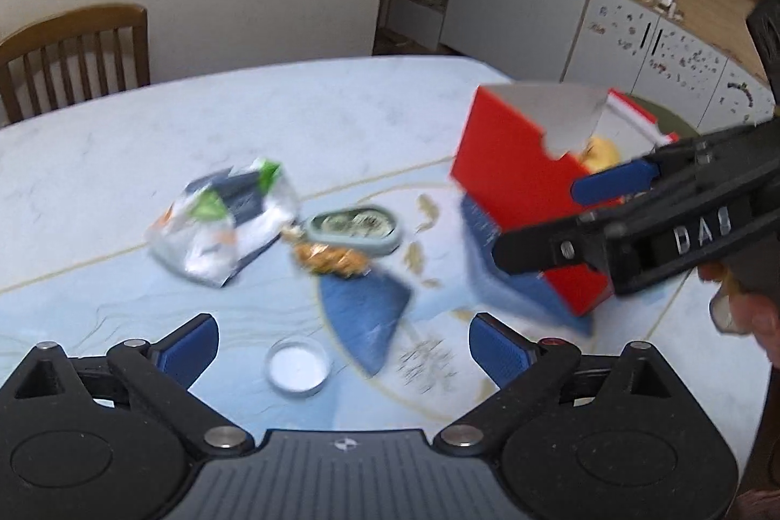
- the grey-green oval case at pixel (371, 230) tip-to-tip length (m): 0.07
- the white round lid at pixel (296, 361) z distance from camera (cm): 25
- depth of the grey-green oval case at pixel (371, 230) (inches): 13
